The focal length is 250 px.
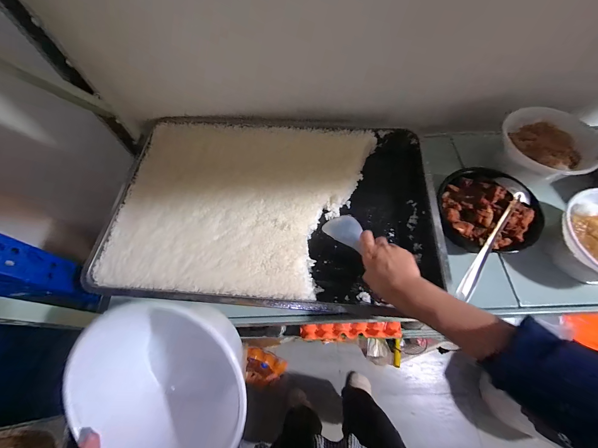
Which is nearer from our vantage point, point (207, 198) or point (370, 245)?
point (370, 245)

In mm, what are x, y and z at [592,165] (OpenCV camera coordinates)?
(535, -106, 461)

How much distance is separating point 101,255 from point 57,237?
0.841m

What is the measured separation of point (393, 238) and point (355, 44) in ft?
1.452

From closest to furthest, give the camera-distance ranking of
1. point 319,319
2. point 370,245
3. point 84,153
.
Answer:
point 370,245 → point 319,319 → point 84,153

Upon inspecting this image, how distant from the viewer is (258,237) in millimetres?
439

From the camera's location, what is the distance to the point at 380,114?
618mm

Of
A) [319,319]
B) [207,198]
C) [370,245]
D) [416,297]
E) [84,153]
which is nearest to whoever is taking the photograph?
[416,297]

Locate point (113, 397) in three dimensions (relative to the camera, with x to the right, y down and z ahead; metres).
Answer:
(-0.191, 0.178, 0.261)

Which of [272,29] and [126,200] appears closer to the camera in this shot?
[126,200]

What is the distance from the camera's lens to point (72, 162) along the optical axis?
0.939 metres

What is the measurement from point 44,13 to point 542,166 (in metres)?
0.858

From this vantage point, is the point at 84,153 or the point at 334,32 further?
the point at 84,153

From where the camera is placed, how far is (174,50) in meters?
0.519

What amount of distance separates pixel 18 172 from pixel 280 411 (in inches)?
55.18

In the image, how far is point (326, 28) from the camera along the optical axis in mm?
552

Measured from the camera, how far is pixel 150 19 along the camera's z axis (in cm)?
46.7

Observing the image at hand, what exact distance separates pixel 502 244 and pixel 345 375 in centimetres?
114.5

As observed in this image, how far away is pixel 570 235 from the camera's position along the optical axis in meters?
0.401

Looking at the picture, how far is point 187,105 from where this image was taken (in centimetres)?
59.7

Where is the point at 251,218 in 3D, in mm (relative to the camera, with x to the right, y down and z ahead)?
(-86, -11, 456)

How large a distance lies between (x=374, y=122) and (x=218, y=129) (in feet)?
1.228

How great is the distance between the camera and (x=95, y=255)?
43.8cm
